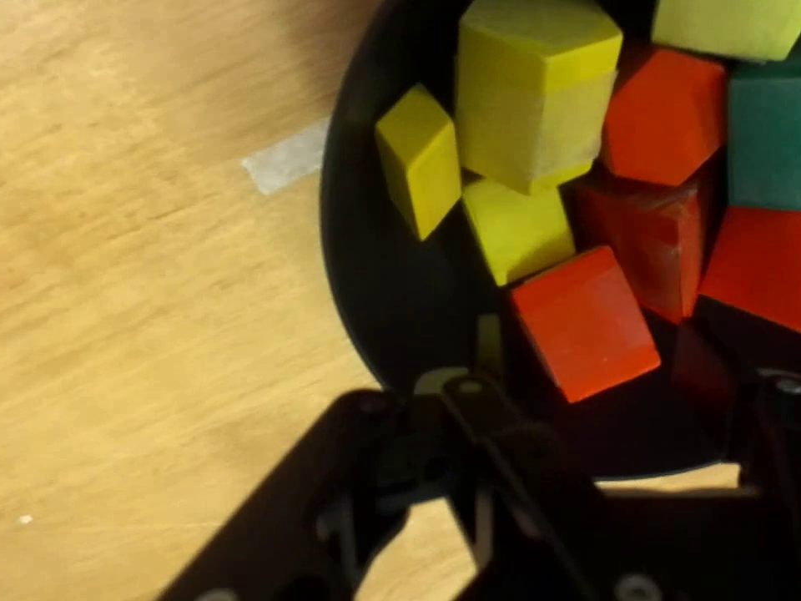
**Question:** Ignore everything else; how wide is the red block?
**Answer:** 1.3 inches

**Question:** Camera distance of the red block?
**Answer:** 7.2 inches

